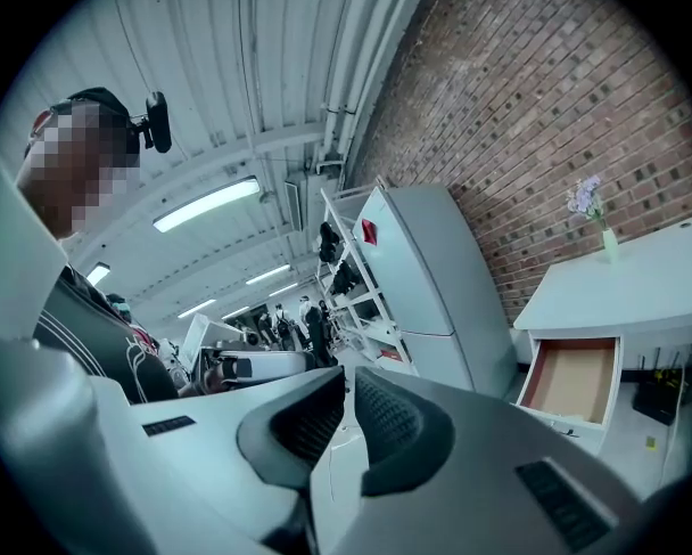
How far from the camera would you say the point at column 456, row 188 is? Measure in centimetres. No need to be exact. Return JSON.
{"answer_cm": 103}
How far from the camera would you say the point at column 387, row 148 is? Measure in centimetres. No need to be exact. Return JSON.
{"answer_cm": 145}
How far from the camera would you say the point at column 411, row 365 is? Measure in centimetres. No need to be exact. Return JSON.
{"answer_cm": 128}
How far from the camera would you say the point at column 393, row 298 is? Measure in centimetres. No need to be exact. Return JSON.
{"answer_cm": 119}
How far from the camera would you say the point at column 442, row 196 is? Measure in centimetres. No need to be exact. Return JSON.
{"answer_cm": 100}
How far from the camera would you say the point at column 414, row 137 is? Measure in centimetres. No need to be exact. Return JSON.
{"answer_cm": 112}
